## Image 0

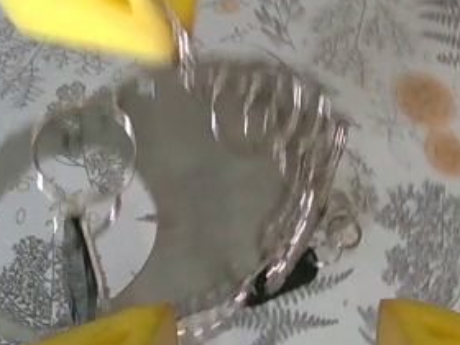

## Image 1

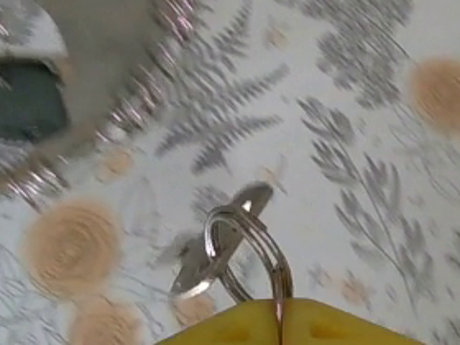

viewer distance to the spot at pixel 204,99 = 12.2 inches
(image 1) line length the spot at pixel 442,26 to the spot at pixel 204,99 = 5.3 inches
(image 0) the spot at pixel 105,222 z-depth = 13.0 inches
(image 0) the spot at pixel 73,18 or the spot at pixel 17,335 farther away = The spot at pixel 17,335
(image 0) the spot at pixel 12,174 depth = 13.3 inches
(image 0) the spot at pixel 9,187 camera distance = 13.1 inches
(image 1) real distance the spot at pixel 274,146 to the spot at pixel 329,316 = 8.7 inches
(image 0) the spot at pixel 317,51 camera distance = 16.0 inches
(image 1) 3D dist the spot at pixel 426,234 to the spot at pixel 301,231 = 2.3 inches
